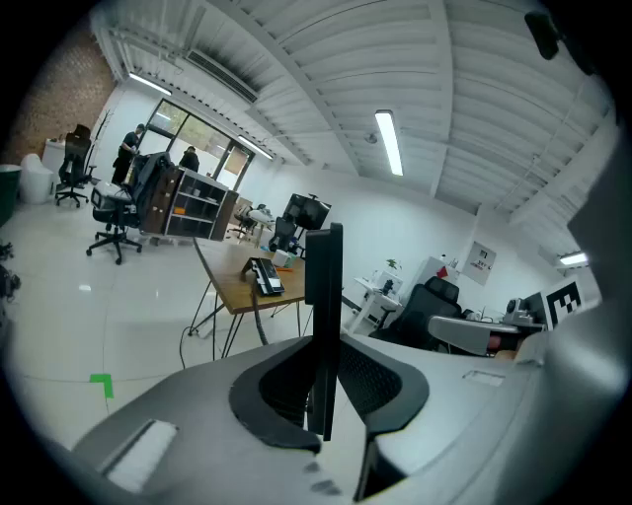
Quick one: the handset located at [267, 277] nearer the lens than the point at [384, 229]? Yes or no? Yes.
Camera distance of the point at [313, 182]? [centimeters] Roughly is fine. About 346 cm.
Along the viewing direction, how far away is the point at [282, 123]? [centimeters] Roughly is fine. About 239 cm.
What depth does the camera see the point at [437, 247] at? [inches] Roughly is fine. About 80 in.
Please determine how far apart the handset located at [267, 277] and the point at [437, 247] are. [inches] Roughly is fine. About 102 in.
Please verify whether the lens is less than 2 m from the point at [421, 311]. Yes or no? Yes.
